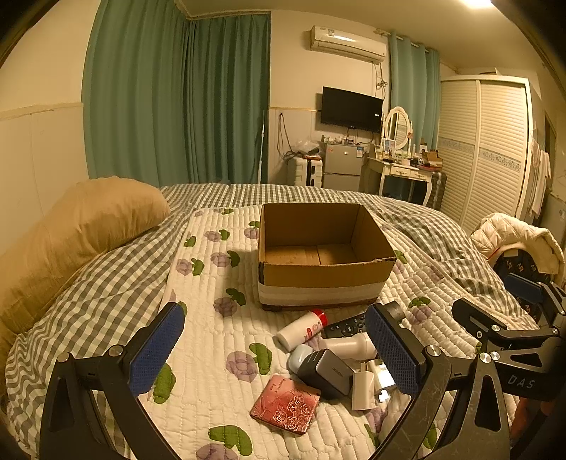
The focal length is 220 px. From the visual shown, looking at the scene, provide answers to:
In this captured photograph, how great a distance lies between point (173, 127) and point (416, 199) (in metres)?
2.869

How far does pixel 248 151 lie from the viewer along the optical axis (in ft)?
7.471

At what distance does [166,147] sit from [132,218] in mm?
1711

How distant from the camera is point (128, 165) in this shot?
1143mm

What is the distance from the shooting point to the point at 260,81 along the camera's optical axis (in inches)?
74.89

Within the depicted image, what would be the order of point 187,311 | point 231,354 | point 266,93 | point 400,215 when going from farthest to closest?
1. point 266,93
2. point 400,215
3. point 187,311
4. point 231,354

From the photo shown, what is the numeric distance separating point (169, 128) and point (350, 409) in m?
2.196

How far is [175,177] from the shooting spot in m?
1.922

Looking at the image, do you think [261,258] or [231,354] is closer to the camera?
[231,354]

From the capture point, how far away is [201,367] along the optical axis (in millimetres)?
235

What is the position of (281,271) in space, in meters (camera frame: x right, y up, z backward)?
(0.010, -0.041, -0.300)

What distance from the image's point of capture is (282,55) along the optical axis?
5.626 ft

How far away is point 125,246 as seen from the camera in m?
0.302

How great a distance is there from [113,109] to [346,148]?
1.976 m

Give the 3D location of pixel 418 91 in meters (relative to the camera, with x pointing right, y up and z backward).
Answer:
(1.803, 1.885, -1.772)

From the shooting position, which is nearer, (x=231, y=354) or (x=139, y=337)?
(x=139, y=337)

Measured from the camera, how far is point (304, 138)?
216.5cm

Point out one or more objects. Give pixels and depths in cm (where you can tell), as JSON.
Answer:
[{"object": "dark grey block charger", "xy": [327, 371], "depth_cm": 22.1}, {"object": "open brown cardboard box", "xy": [320, 255], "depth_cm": 47.9}, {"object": "wall-mounted television", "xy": [350, 109], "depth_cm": 195.7}, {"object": "tan pillow", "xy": [81, 226]}, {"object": "red cap", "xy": [321, 317], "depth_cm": 31.4}]
